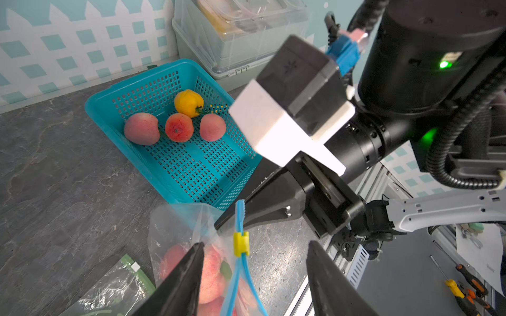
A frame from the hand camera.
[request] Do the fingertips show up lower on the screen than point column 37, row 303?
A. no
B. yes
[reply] A. no
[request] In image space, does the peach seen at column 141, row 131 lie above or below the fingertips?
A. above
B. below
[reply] A. above
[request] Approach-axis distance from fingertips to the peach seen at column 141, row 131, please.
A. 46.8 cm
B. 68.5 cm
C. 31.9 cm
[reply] C. 31.9 cm
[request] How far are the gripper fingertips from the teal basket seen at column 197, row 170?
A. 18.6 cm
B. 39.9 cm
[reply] B. 39.9 cm
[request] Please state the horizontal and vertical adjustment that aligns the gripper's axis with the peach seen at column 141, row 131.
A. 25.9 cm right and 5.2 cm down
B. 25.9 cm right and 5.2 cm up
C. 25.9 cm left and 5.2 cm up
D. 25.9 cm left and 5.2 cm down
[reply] D. 25.9 cm left and 5.2 cm down
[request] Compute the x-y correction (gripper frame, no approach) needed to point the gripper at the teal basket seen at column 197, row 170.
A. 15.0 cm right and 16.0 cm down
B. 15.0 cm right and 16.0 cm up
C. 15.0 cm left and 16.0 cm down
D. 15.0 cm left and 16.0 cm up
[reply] C. 15.0 cm left and 16.0 cm down
